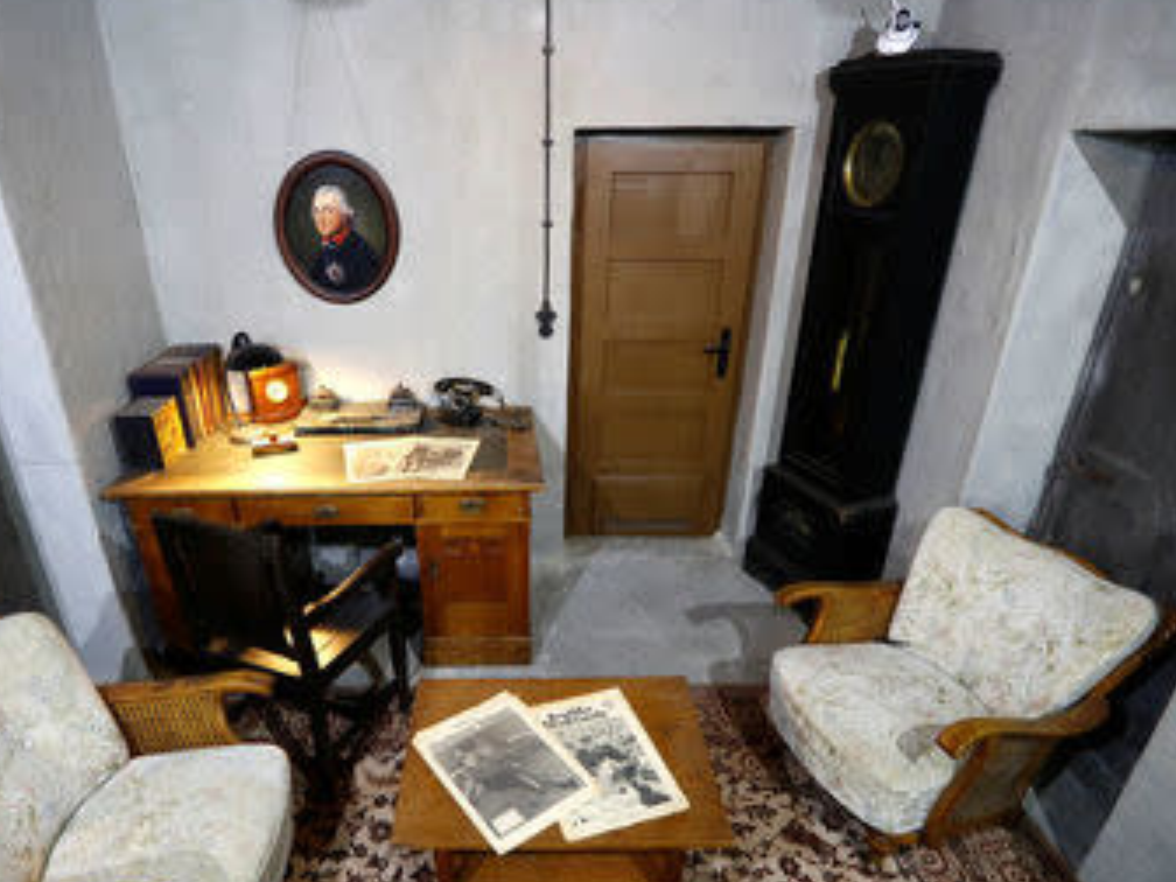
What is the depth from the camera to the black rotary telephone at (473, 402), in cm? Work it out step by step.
Opposite edges: (435, 402), (504, 402)
Real size parallel to the image plane ≈ 29.8 cm
Size in pixels = 504 - 435 = 69 px
Focal length ≈ 670 px
Distance from the camera = focal length · real size / size in pixels = 670 · 29.8 / 69 = 289.4 cm
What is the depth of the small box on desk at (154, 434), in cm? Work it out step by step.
Opposite edges: (111, 435), (186, 435)
Real size parallel to the image plane ≈ 27.1 cm
Size in pixels = 186 - 111 = 75 px
Distance from the camera = focal length · real size / size in pixels = 670 · 27.1 / 75 = 242.1 cm
